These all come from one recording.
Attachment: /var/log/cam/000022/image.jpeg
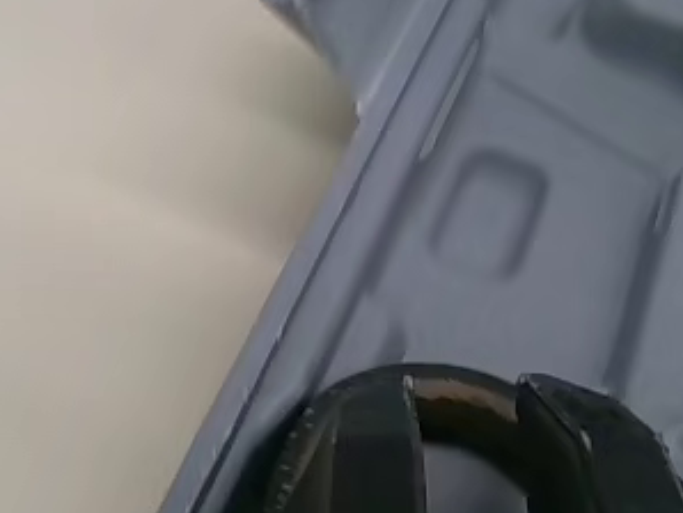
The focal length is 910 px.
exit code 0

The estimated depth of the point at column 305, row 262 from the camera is 11.0 centimeters.
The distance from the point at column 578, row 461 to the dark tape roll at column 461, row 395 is 3.2 centimeters.
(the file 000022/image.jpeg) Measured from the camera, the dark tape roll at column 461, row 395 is 10.5 centimeters away.
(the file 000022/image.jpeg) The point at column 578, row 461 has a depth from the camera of 7.4 centimeters.
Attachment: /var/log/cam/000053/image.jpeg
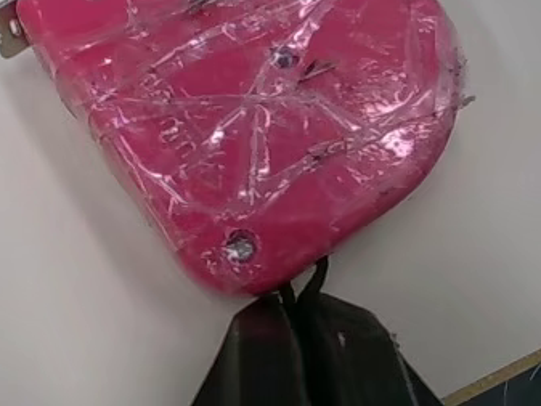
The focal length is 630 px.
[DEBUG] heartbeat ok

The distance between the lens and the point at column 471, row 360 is 10.0 centimeters.
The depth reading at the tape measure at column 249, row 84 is 9.4 centimeters.
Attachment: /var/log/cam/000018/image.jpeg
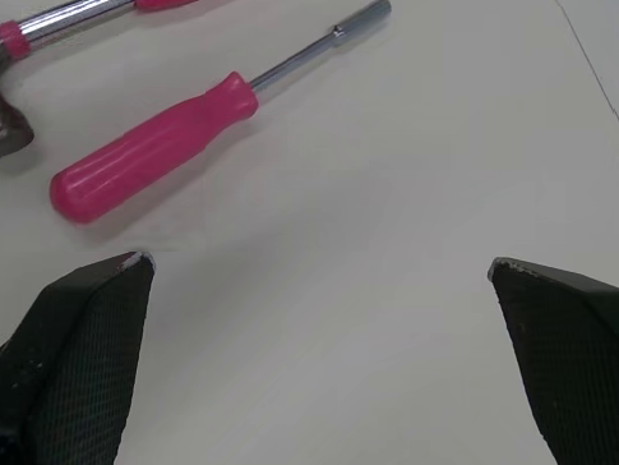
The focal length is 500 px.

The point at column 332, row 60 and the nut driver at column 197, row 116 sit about 7.0 centimeters from each other.
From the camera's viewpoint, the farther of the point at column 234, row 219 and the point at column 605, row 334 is the point at column 234, row 219.
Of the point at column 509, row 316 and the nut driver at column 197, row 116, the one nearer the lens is the point at column 509, row 316.
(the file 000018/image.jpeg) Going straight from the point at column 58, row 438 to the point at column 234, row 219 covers 14.1 centimeters.
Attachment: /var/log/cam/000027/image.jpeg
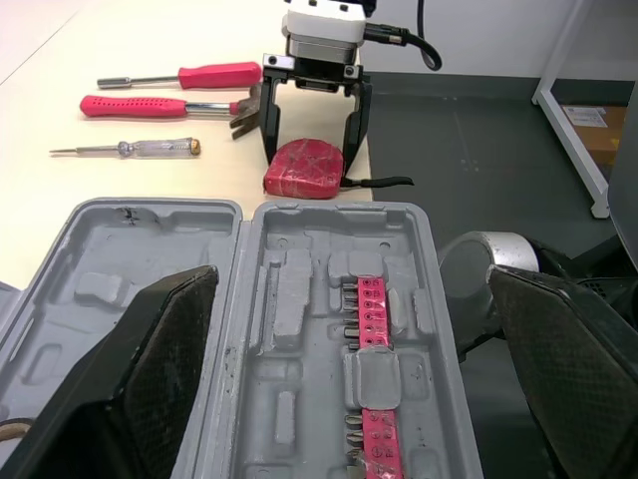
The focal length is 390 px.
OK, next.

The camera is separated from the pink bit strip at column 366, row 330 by 21.0 centimeters.
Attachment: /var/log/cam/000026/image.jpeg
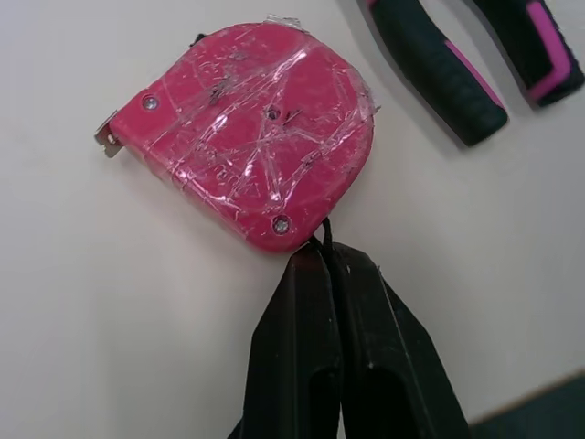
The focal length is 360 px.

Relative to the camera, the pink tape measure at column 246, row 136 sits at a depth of 9.2 centimeters.
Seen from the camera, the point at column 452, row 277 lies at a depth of 10.0 centimeters.
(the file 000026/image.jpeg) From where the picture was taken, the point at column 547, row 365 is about 9.8 centimeters away.
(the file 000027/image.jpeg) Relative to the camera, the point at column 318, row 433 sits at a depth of 18.8 centimeters.
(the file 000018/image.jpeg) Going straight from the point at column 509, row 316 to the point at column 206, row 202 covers 12.7 centimeters.
